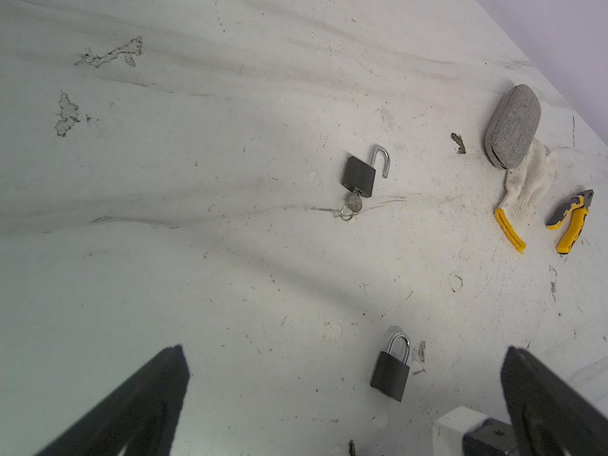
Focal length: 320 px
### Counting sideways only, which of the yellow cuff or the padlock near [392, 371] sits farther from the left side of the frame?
The yellow cuff

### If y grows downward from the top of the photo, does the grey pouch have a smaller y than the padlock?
Yes

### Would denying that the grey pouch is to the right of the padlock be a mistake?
Yes

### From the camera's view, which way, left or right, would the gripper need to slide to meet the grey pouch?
Right

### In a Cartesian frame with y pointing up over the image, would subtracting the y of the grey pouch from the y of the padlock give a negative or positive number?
Negative

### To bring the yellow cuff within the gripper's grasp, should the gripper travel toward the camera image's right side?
Yes

